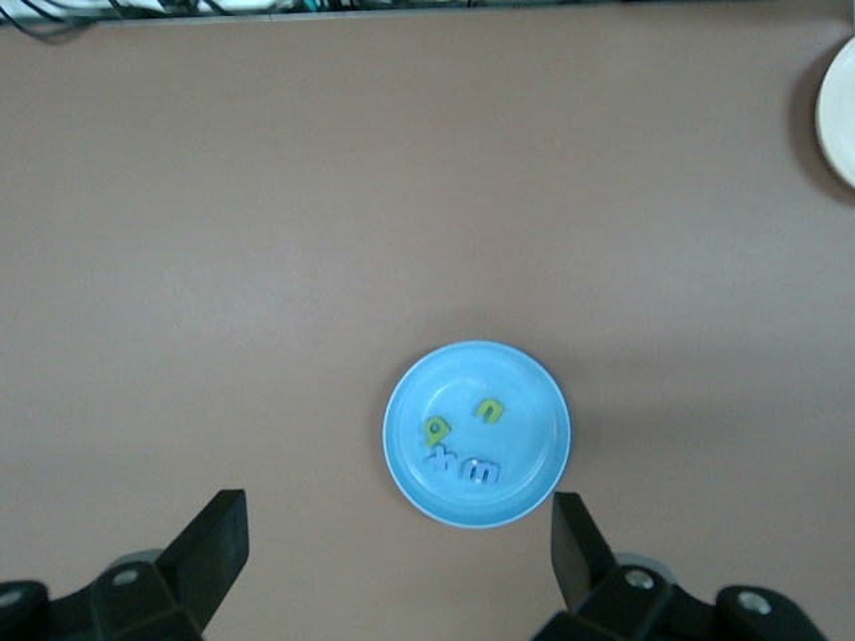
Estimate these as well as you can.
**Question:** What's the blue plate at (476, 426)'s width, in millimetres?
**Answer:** 198

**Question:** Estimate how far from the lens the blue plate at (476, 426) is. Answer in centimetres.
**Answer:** 57.1

